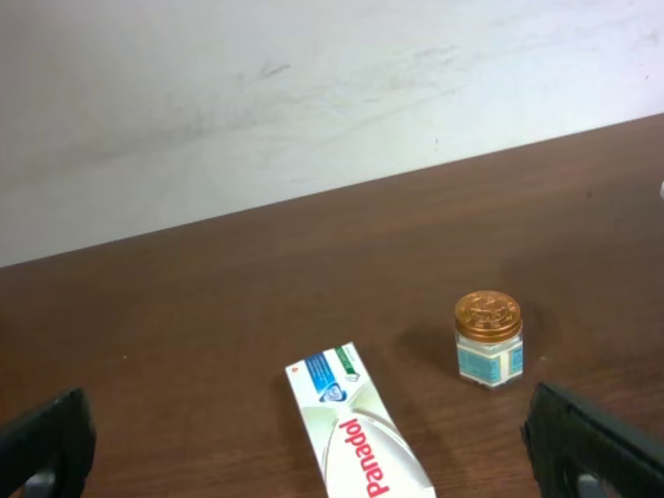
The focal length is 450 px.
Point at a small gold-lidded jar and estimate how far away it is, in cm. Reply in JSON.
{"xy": [486, 310], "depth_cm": 27.7}
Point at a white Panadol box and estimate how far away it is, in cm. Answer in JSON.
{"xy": [370, 465], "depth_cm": 23.4}
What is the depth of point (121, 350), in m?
0.428
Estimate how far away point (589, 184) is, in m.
0.478
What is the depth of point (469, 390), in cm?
29.5
